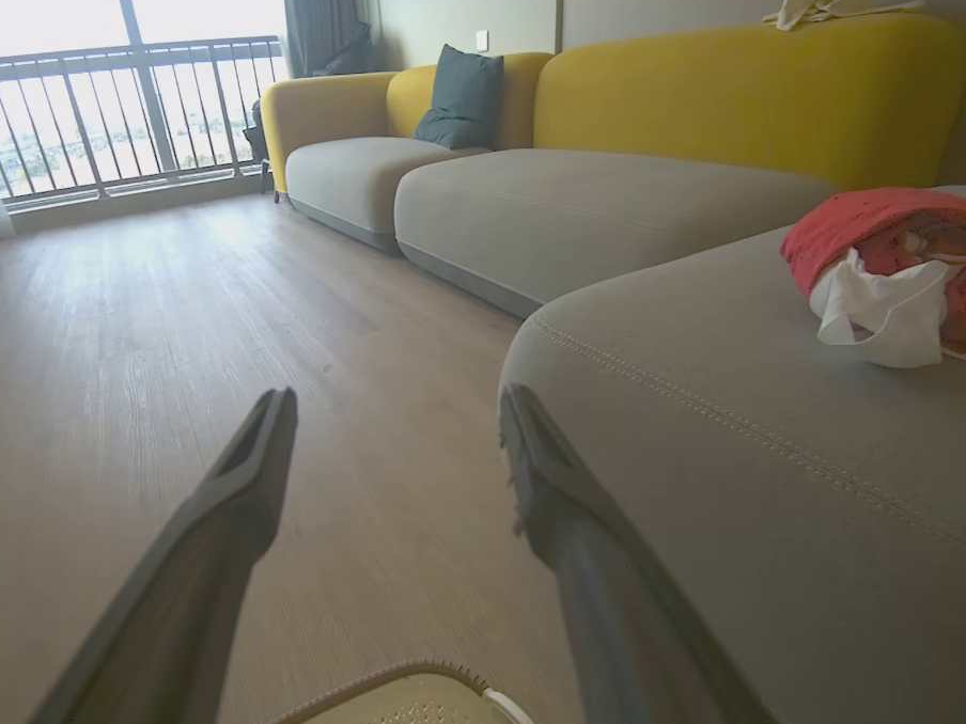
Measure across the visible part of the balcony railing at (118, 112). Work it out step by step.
Actual size ≈ 75.4 cm
Edge pixels: (112, 47), (125, 186)
Size in the image = √((125 - 112)² + (186 - 47)²) = 140 px
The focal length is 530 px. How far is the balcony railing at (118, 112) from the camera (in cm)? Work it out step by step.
Depth = focal length × actual size / size in the image = 530 × 75.4 / 140 = 285.4 cm
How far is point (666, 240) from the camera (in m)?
0.910
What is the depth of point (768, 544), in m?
0.387
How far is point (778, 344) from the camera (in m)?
0.461
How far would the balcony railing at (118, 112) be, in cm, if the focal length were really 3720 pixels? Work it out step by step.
Depth = focal length × actual size / size in the image = 3720 × 75.4 / 140 = 2003.5 cm
